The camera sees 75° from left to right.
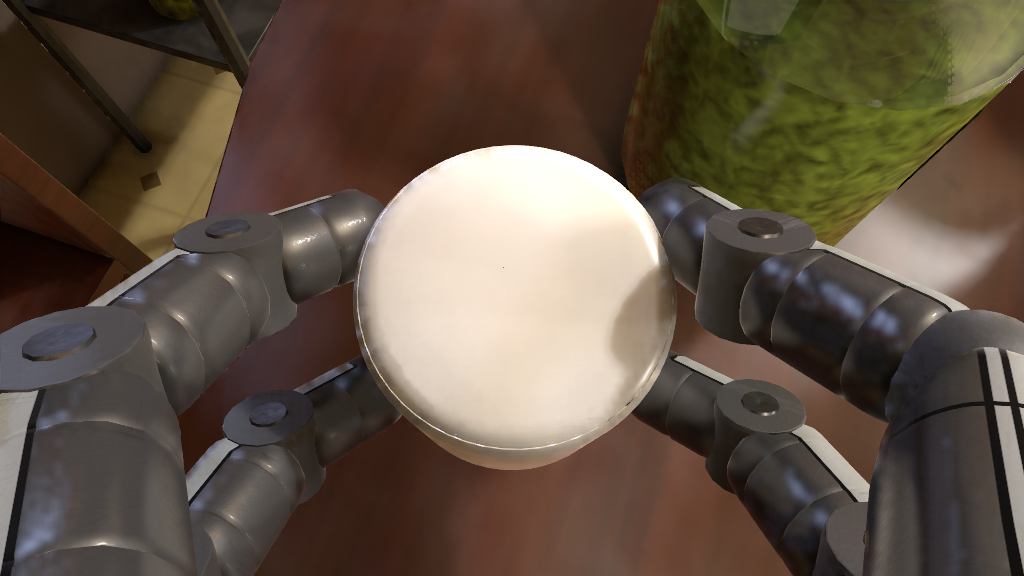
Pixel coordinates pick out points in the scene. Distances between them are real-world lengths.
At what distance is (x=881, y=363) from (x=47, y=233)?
0.561 m

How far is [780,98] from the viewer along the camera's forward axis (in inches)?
5.41

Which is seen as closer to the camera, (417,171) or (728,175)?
(728,175)

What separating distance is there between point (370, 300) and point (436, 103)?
0.460 ft

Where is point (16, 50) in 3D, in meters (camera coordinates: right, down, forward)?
(-0.625, -0.300, 0.849)

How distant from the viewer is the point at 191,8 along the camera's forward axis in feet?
2.456

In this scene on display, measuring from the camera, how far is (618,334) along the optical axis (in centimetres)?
10.8

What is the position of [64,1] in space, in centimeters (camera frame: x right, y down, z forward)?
(-51.4, -32.9, 77.3)

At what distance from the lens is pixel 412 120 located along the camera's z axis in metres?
0.230

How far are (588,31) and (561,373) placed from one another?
17.7 centimetres

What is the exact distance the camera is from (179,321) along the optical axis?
0.284ft

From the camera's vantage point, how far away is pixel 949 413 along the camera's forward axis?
64mm

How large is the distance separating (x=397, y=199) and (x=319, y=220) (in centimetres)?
1.3

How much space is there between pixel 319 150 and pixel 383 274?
0.429ft

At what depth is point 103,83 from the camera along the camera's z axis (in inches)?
39.32

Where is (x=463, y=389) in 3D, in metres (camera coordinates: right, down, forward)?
(-0.008, 0.016, 0.105)

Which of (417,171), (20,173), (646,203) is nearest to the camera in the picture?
(646,203)

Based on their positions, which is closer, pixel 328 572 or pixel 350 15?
pixel 328 572

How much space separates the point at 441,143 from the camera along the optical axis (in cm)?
22.7

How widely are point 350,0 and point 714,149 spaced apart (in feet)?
0.516

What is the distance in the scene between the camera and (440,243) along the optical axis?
112 mm

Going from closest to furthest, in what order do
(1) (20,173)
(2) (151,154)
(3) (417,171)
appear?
(3) (417,171) < (1) (20,173) < (2) (151,154)
